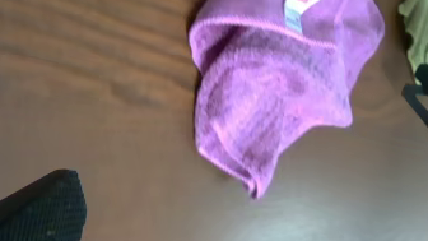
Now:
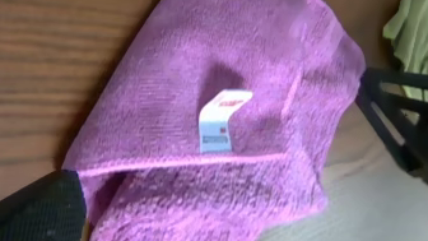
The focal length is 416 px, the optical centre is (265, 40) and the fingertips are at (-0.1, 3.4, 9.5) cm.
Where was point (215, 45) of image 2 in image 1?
out of view
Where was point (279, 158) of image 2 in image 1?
[332, 48]
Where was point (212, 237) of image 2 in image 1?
[275, 108]
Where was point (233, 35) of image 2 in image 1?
out of view
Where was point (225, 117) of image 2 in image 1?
[300, 11]
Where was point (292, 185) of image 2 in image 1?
[335, 78]
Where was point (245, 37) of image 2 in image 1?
out of view
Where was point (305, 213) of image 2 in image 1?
[340, 112]
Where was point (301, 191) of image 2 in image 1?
[339, 91]
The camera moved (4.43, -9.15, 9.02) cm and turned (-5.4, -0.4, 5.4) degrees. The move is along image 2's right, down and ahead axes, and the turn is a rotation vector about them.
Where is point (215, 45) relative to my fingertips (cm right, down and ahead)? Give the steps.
Match in image 1: out of view, so can't triangulate
Estimated depth ≈ 21.0 cm
Right of the camera = (x - centre x) × depth / focal length = (215 - 265) × 21.0 / 416 = -2.5 cm
Down from the camera = (y - centre y) × depth / focal length = (45 - 40) × 21.0 / 416 = 0.3 cm
Offset = (right, down, depth) - fingertips = (-2.5, 0.3, 21.0) - (-0.1, 3.4, 9.5) = (-2.4, -3.1, 11.5) cm
Between the fingers? no
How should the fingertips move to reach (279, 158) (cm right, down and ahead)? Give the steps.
Match in image 1: (332, 48)
Lens distortion: small
Corrected for the turn = (332, 48) rotated by (5.4, 0.4, -5.4) degrees = (334, 2)
Disparity in y = 2 - 158 = -156 px
Pixels from centre = 2 - 40 = -38 px
Depth = (focal length × move down - pixels from centre × move ahead) / disparity = (416 × (-9.15) - (-38) × 9.02) / (-156) = (-3806.4 - (-342.76)) / (-156) = -3463.64 / (-156) = 22.2 cm
Right of the camera = (x - centre x) × depth / focal length = (279 - 265) × 22.2 / 416 = 0.7 cm
Down from the camera = (y - centre y) × depth / focal length = (158 - 40) × 22.2 / 416 = 6.3 cm
Offset = (right, down, depth) - fingertips = (0.7, 6.3, 22.2) - (-0.1, 3.4, 9.5) = (0.8, 2.9, 12.7) cm
Between the fingers? no
